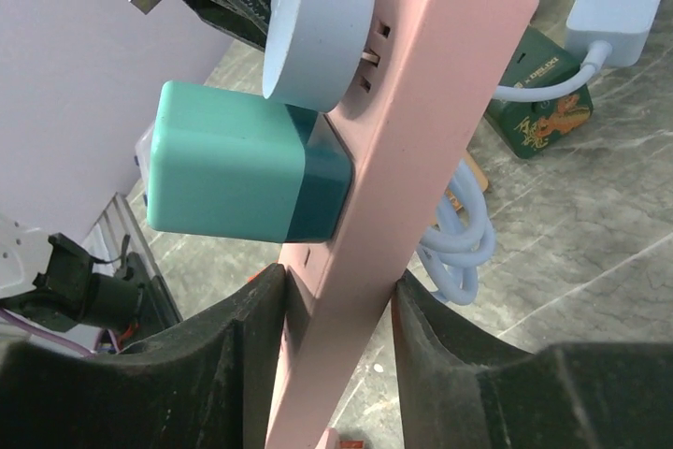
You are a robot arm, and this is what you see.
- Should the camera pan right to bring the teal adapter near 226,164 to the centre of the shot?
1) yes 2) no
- 2) no
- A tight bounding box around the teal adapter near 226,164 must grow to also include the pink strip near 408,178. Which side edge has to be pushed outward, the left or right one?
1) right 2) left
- 1) right
